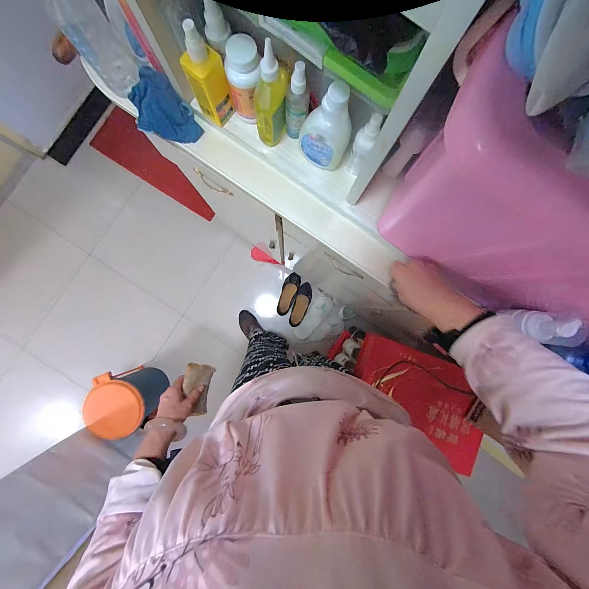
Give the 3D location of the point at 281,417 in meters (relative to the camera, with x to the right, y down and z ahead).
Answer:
(-0.014, 0.140, 0.283)

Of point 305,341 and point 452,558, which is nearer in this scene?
point 452,558

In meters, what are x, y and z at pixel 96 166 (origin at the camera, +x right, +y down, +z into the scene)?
(-1.097, -0.711, 1.380)

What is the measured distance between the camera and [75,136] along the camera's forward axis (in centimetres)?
127.7

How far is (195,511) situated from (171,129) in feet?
1.899

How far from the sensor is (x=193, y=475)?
23.0cm

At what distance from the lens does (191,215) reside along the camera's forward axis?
1342 mm

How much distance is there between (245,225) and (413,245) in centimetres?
104.1

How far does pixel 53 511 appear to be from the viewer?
2.263 feet

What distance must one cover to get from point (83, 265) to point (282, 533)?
5.696 feet

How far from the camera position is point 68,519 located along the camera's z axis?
2.281 ft

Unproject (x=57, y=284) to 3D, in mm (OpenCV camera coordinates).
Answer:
(-1320, -55, 1388)

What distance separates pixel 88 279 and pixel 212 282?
0.768 m

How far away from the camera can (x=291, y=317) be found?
1.334m

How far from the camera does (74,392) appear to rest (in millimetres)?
1620

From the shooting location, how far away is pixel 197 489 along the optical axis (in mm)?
217

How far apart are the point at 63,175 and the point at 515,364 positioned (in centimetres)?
197.4

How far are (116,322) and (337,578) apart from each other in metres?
1.999

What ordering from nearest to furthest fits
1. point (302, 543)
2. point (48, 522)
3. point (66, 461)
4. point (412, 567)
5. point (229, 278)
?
point (412, 567) < point (302, 543) < point (48, 522) < point (66, 461) < point (229, 278)

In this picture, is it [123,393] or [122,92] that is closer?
[122,92]

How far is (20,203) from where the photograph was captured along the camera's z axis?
131.1cm

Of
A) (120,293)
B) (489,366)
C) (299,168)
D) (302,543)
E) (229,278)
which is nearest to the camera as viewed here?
(302,543)

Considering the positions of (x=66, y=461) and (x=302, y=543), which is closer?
(x=302, y=543)
